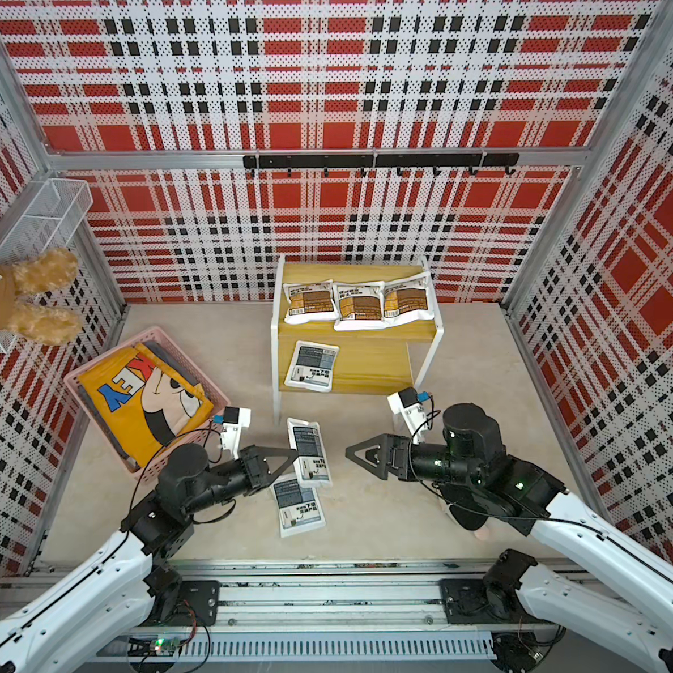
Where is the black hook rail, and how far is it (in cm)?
(360, 161), 91.4 cm
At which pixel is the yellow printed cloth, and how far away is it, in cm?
(148, 402), 94.9 cm
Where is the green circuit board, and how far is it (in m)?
(162, 647), 0.702 m
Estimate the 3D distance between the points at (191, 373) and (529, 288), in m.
0.964
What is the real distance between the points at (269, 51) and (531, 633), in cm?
115.0
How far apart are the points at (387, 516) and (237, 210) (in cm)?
79.9
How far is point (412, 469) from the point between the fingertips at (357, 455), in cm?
10.6
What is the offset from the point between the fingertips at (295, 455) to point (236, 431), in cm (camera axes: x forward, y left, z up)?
-2.3, 10.0, 4.6
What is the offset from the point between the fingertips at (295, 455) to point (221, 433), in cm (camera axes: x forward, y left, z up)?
-2.1, 12.6, 4.2
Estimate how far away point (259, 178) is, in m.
0.977
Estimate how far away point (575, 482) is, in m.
0.917
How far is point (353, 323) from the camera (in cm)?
72.2
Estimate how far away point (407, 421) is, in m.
0.660
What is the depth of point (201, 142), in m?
0.905
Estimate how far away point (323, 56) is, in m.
0.779
